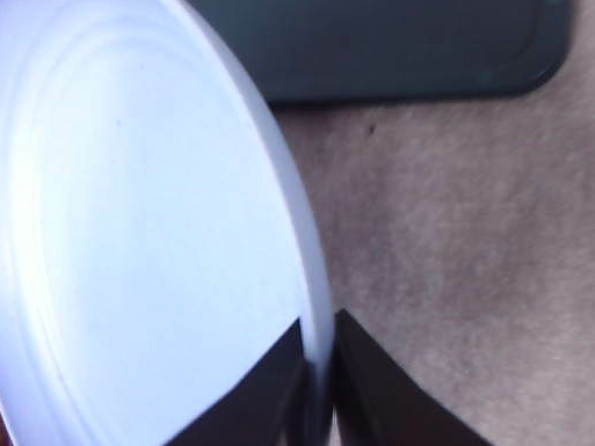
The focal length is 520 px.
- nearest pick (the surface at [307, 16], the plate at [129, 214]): the plate at [129, 214]
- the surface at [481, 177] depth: 219 millimeters
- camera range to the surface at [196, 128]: 145 millimeters
